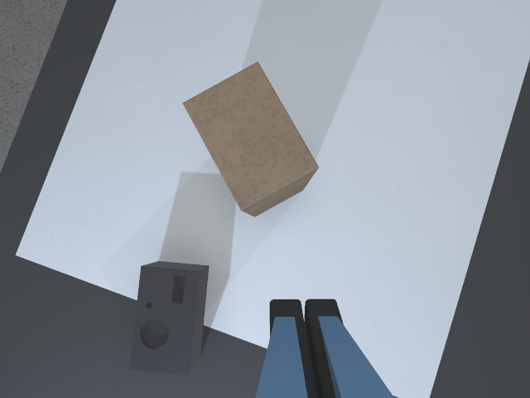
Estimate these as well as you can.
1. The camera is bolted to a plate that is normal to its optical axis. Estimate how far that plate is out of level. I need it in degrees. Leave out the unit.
5
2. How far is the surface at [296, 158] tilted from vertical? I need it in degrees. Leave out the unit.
90
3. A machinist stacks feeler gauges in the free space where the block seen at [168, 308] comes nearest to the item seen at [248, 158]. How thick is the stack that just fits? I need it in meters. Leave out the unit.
0.066
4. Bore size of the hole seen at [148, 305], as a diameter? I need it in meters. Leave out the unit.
0.005
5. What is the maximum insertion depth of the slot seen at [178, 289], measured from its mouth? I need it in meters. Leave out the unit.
0.007
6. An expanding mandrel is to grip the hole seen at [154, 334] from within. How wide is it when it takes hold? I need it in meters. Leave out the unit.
0.025
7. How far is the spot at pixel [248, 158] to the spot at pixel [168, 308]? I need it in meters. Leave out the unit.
0.159
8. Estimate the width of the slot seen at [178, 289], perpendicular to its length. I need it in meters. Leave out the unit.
0.010
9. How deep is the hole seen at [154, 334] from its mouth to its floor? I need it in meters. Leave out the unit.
0.006
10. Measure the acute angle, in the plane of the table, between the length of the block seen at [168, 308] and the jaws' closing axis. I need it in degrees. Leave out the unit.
85
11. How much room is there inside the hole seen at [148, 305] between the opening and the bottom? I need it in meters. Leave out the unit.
0.003
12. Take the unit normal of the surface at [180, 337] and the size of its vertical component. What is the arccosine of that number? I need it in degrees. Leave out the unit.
0
